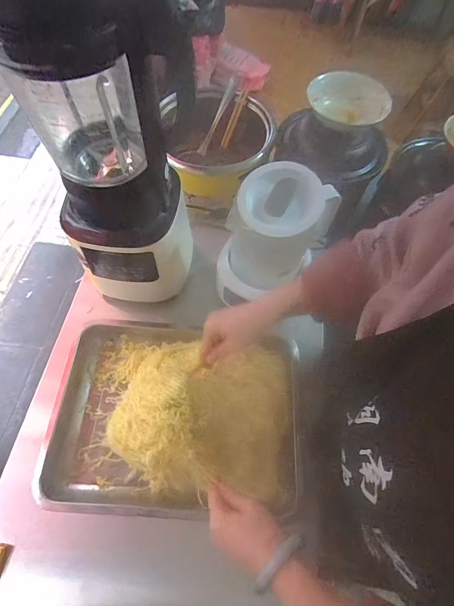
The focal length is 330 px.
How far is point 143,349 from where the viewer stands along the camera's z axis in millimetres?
601

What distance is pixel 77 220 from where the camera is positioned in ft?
1.60

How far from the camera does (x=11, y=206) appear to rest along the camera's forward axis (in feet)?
6.00

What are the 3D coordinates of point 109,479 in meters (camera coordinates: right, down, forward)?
(-0.180, 0.271, 0.512)

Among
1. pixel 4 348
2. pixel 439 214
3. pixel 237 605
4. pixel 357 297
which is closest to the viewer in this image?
pixel 439 214

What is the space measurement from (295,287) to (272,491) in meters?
0.31

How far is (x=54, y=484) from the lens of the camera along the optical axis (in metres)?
0.50

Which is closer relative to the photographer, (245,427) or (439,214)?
(439,214)

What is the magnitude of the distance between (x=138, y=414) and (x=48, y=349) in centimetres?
147.7

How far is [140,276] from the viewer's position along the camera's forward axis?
1.844 ft

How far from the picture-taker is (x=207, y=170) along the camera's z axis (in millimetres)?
713

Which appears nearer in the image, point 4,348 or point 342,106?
point 342,106

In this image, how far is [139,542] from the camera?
0.68 m

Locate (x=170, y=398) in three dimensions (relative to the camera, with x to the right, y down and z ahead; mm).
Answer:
(-74, 124, 435)

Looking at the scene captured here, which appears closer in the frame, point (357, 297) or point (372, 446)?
point (372, 446)

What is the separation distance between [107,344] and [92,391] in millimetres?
86

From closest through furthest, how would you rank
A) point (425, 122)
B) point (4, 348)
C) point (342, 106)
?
point (342, 106)
point (4, 348)
point (425, 122)

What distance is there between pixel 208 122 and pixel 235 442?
822mm

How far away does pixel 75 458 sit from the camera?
20.60 inches

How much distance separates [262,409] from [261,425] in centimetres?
2.3

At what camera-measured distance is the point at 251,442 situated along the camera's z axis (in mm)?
501

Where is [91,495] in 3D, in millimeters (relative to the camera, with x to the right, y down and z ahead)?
(-203, 288, 498)

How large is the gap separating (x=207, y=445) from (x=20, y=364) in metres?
1.51
